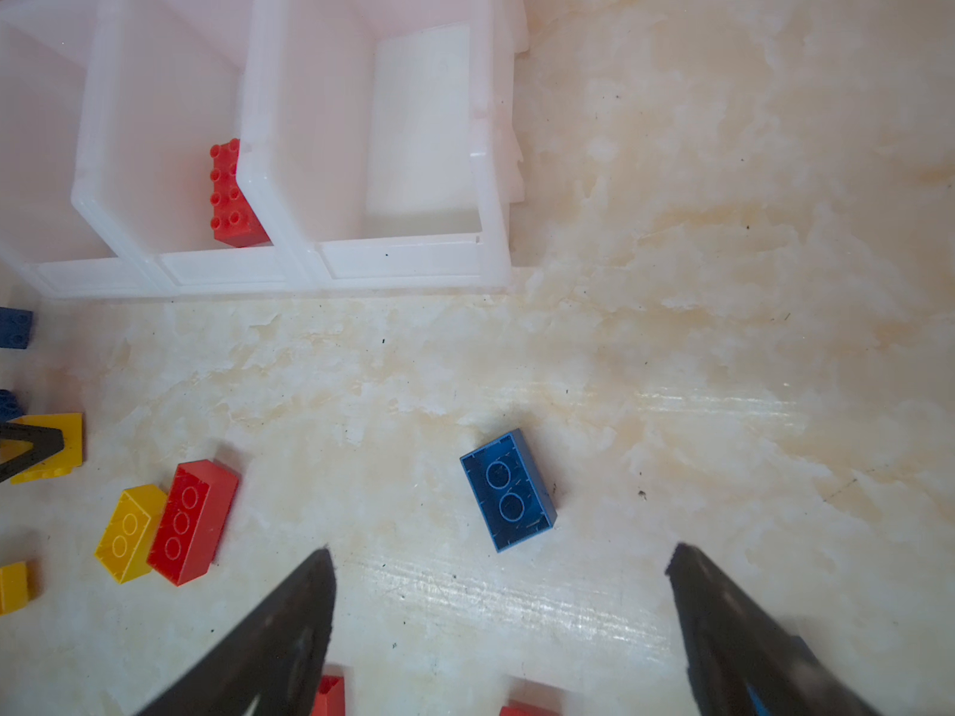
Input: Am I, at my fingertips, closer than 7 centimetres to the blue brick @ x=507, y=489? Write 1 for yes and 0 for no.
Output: 0
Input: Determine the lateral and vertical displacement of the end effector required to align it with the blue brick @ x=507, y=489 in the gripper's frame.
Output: right by 0.5 centimetres, then down by 7.2 centimetres
